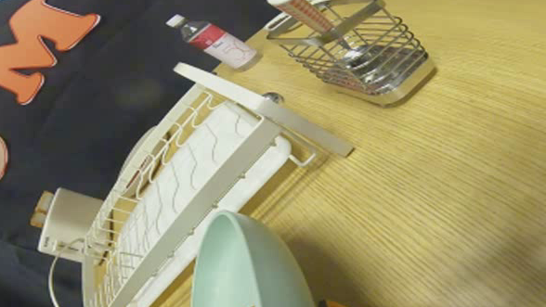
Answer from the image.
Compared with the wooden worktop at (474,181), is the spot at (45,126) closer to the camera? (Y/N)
N
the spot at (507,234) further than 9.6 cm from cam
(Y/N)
Y
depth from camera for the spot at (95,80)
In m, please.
0.651
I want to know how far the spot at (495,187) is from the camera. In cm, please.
16.2
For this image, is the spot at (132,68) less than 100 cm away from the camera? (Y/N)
Y
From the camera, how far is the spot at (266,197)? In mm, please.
289
